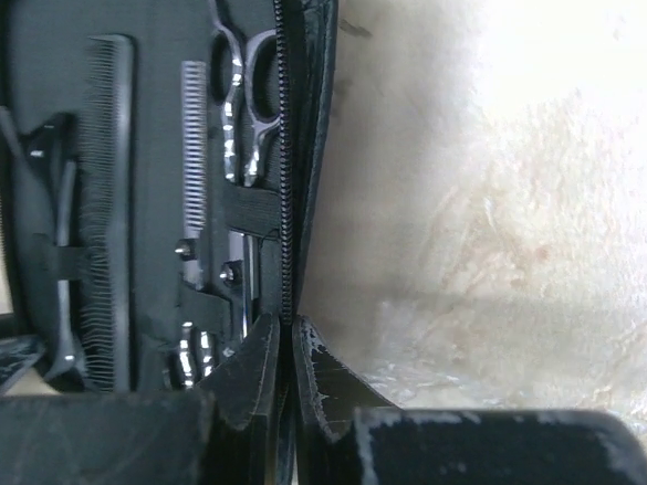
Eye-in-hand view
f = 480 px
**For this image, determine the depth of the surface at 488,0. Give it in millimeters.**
142 millimeters

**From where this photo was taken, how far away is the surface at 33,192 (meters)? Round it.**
0.22 meters

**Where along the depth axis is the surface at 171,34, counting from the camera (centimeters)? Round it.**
18 centimeters

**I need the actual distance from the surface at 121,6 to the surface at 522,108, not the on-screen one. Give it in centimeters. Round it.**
15 centimeters

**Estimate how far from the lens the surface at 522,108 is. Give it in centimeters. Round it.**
14 centimeters

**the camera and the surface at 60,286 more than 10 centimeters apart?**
Yep

